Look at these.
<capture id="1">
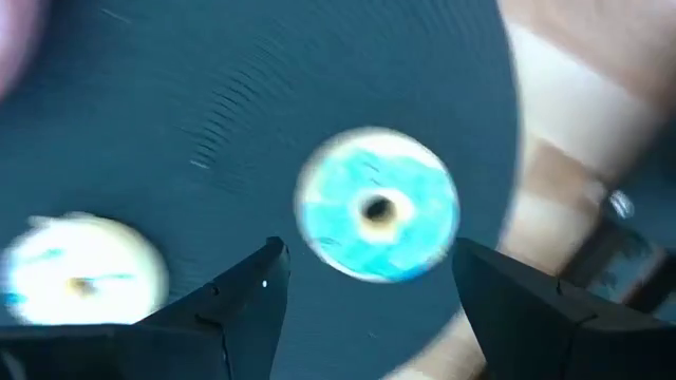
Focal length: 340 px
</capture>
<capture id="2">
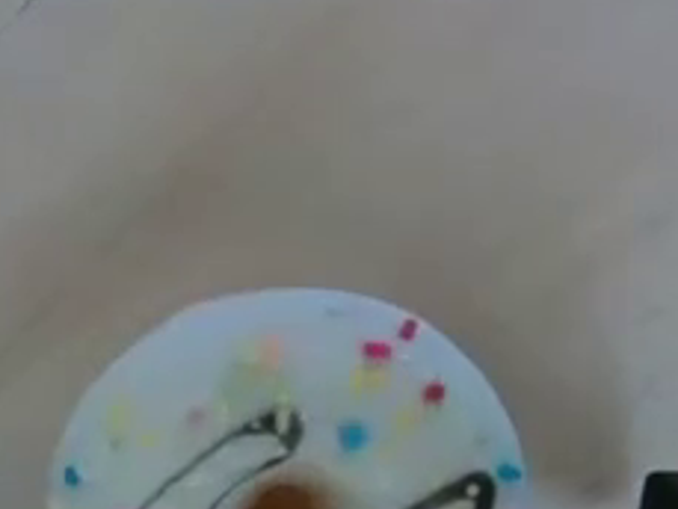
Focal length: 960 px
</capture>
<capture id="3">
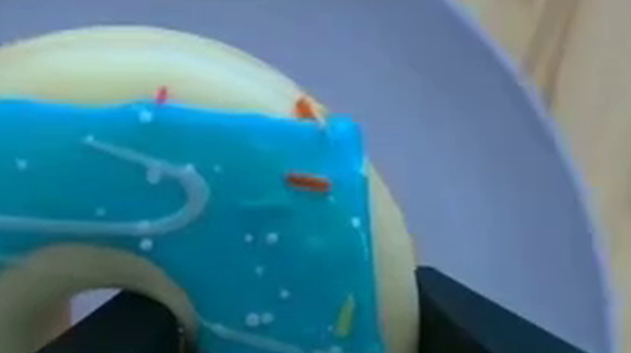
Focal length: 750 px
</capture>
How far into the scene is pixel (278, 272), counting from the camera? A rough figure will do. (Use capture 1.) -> 90 millimeters
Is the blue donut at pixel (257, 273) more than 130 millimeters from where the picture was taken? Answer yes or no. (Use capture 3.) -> no
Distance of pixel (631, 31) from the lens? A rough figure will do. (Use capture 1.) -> 178 millimeters
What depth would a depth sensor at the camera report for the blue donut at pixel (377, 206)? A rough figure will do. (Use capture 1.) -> 183 millimeters
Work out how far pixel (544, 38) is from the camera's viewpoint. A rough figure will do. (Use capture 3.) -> 232 millimeters
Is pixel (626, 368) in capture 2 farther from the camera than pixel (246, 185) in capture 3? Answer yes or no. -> yes
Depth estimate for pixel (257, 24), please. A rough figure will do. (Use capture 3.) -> 185 millimeters
